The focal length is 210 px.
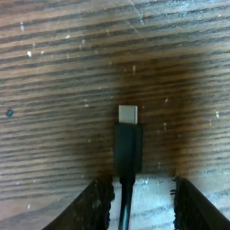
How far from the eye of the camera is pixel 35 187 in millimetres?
106

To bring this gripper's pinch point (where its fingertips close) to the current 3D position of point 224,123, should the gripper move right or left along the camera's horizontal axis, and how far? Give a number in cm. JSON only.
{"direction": "right", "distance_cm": 3.1}

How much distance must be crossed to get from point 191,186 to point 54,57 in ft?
0.242

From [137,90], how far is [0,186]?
82 millimetres

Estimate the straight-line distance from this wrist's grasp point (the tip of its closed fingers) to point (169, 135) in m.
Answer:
0.028

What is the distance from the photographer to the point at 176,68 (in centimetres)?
7.8

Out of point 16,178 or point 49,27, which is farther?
point 16,178

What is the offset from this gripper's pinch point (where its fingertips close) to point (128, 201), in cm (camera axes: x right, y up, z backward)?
(-0.8, -0.6, -0.4)

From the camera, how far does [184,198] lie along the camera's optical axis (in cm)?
7.9

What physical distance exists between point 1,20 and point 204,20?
0.076m

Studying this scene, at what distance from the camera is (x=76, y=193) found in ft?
0.340

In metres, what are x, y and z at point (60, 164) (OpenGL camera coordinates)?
(-0.024, -0.023, -0.100)

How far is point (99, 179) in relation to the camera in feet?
0.325

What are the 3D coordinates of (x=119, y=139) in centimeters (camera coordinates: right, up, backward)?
(0.2, -1.0, -8.8)

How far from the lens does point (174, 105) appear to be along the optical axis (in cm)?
8.3

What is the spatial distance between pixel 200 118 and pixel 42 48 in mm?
69

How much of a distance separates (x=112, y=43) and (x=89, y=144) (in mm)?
44

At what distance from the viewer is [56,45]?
0.275 feet

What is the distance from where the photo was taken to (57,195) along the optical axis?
4.16 inches

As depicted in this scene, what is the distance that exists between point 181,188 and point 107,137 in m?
0.039

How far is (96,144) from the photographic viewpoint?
0.308ft

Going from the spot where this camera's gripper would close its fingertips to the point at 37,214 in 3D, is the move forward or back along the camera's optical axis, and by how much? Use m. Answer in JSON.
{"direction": "forward", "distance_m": 0.017}

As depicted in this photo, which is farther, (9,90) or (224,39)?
(9,90)

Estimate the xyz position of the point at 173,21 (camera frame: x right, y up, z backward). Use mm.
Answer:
(21, 34, -73)
